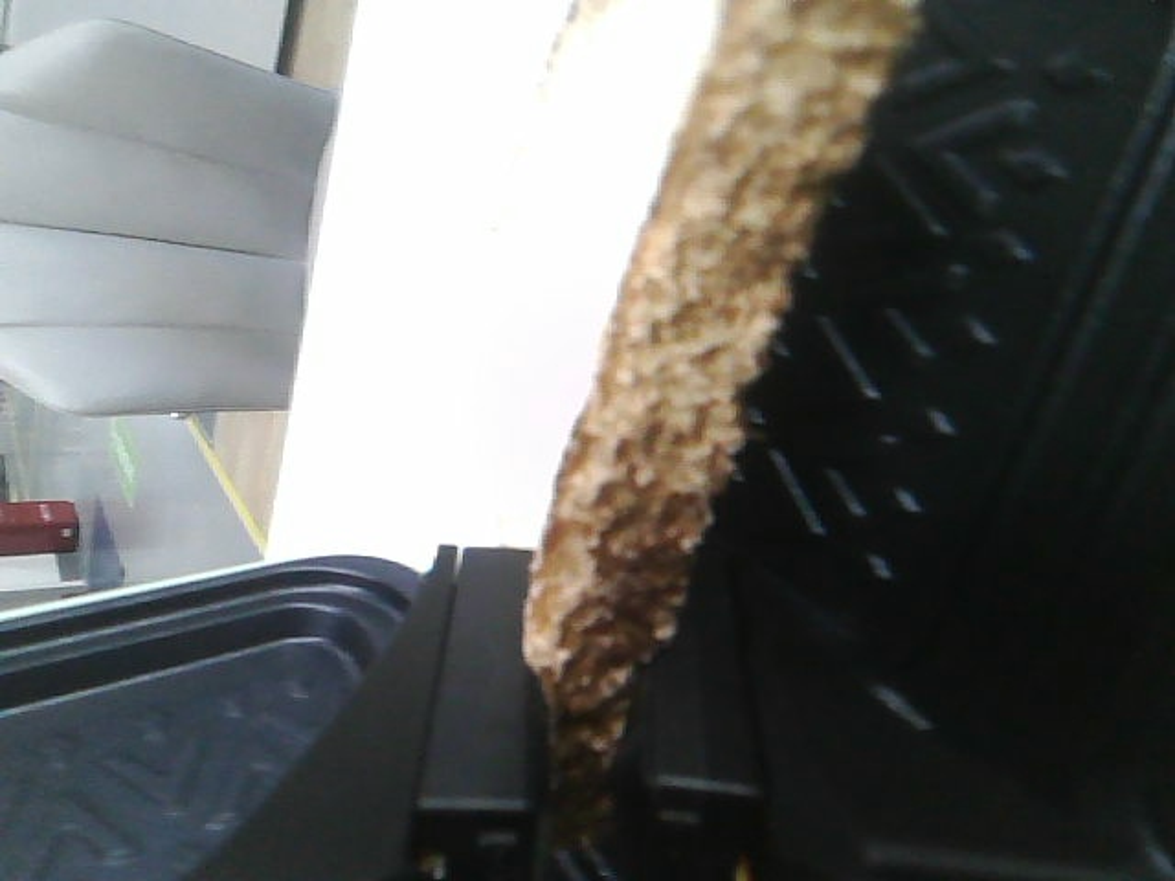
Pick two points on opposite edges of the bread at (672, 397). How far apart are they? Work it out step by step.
Physical size ≈ 1.4 cm
Endpoints: (599, 369), (745, 426)
Size in pixels = √((745 - 599)² + (426 - 369)²) = 157 px
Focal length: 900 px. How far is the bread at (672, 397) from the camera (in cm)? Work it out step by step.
Depth = focal length × physical size / size in pixels = 900 × 1.4 / 157 = 8.0 cm
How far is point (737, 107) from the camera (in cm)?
6.8
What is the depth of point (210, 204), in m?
1.233
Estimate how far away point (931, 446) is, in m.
0.130
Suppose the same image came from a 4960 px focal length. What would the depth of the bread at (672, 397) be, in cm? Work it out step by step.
Depth = focal length × physical size / size in pixels = 4960 × 1.4 / 157 = 44.2 cm
